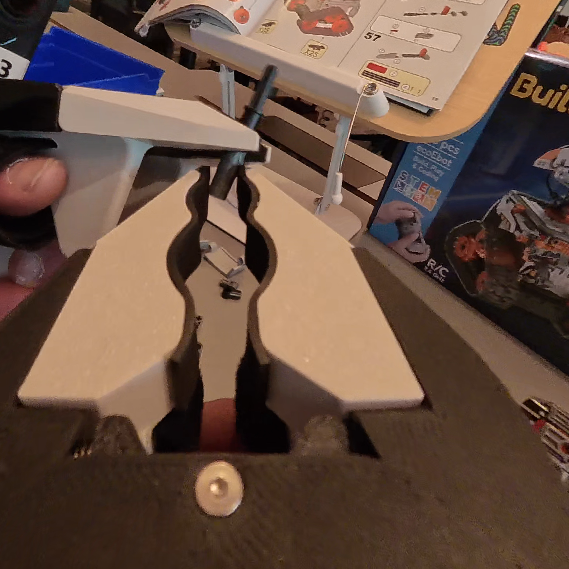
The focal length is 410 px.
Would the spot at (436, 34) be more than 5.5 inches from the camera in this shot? yes
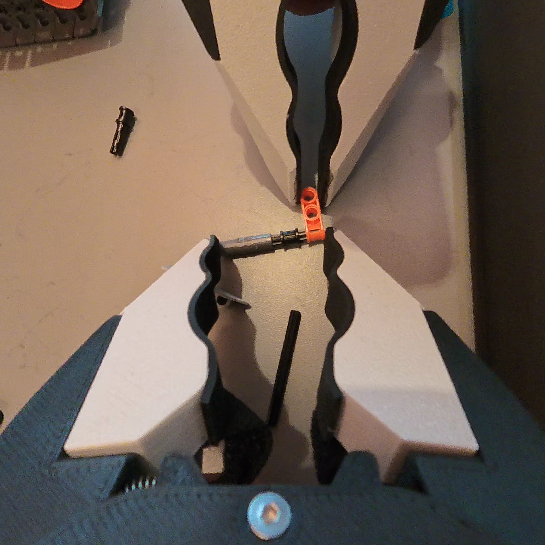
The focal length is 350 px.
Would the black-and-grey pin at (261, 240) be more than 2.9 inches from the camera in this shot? yes
